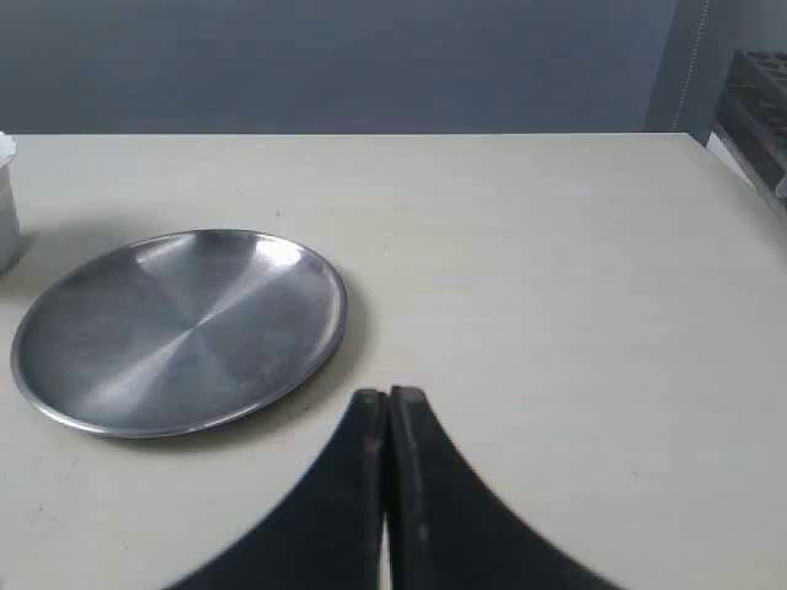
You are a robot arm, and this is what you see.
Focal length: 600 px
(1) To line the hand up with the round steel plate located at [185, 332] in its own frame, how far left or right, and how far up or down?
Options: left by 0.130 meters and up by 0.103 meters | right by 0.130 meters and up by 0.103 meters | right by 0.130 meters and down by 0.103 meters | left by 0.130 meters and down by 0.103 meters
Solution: left by 0.130 meters and down by 0.103 meters
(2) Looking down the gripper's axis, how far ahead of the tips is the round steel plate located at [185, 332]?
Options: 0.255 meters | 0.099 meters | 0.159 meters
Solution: 0.255 meters
